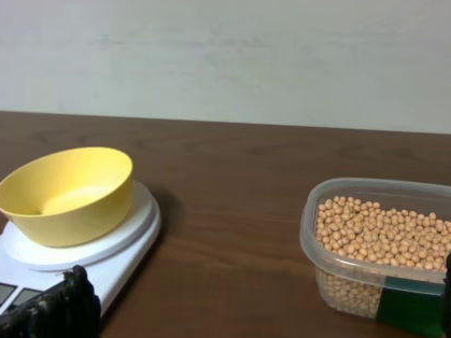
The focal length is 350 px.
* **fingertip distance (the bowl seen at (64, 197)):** 33.8 centimeters
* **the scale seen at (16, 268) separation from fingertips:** 30.7 centimeters
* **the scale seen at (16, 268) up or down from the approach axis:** down
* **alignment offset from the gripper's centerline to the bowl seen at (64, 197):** left by 20.7 centimeters, down by 10.1 centimeters
